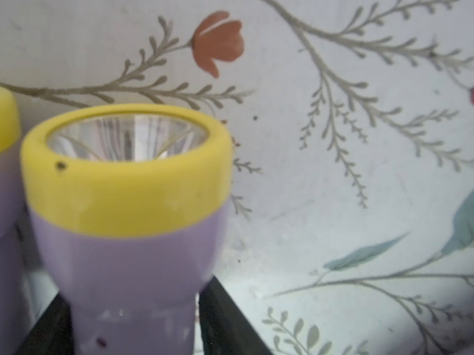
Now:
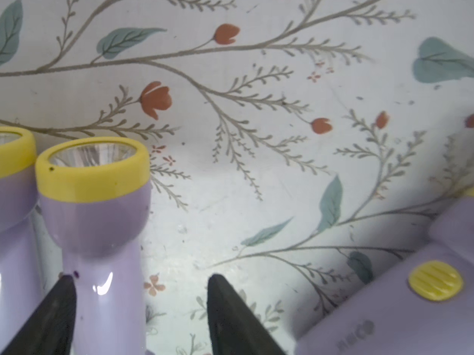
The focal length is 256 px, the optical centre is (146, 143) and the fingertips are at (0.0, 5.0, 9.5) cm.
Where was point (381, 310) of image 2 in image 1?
out of view
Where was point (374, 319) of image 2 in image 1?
out of view
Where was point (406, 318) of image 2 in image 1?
out of view
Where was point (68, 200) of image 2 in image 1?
[86, 231]
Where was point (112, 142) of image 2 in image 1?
[158, 113]
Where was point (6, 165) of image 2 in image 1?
out of view
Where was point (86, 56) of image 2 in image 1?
out of view
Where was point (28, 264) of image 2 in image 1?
[1, 304]
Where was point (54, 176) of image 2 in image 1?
[63, 181]
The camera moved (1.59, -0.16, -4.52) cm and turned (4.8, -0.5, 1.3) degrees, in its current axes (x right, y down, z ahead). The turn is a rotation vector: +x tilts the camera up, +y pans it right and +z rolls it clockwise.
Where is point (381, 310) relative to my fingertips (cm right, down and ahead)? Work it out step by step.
Match in image 1: out of view, so can't triangulate
Depth ≈ 11.4 cm
Right of the camera ≈ 10.6 cm
Down from the camera ≈ 7.0 cm
From the fingertips = (right, down, depth) - fingertips = (10.6, 7.0, 11.4) - (0.0, 5.0, 9.5) = (10.6, 2.0, 1.9) cm
Between the fingers? no
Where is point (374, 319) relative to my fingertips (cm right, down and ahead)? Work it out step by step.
Match in image 1: out of view, so can't triangulate
Depth ≈ 11.4 cm
Right of the camera ≈ 10.2 cm
Down from the camera ≈ 7.4 cm
From the fingertips = (right, down, depth) - fingertips = (10.2, 7.4, 11.4) - (0.0, 5.0, 9.5) = (10.2, 2.4, 1.9) cm
Between the fingers? no
